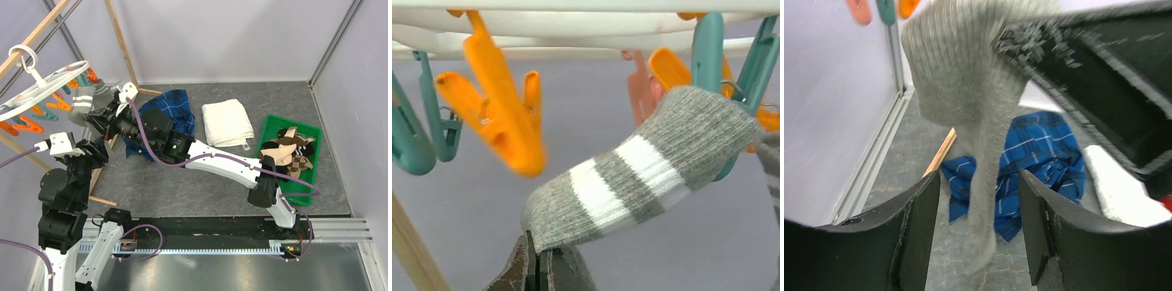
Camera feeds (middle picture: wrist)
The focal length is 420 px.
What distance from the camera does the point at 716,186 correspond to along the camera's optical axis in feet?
1.89

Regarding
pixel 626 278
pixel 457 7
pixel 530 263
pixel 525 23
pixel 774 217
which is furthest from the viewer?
pixel 774 217

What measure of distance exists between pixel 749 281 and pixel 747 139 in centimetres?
61.3

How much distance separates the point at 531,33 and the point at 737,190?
0.49 meters

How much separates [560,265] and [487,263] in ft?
1.34

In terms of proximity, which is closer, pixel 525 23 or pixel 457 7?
pixel 457 7

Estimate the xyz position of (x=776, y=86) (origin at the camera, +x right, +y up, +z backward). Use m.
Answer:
(0.237, 0.072, -0.555)

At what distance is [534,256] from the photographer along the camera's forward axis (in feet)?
0.39

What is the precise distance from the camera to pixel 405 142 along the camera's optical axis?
15.8 cm

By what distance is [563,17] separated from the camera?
17.0 cm

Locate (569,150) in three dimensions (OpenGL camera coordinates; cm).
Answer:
(-1.9, -0.6, -48.2)

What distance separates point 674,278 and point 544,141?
0.29 meters

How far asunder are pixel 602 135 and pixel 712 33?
34.5cm

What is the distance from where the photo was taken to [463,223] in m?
0.46

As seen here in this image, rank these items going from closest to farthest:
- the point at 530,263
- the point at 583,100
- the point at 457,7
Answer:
the point at 530,263, the point at 457,7, the point at 583,100

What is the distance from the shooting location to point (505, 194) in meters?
0.47

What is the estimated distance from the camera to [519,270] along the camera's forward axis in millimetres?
106

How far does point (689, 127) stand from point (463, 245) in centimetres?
40.3

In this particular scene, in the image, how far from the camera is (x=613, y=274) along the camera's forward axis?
22.08 inches

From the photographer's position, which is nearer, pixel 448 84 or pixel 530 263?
pixel 530 263

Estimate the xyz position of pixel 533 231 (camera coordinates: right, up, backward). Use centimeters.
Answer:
(-1.7, -2.8, -13.3)

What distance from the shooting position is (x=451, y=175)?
44.2 cm
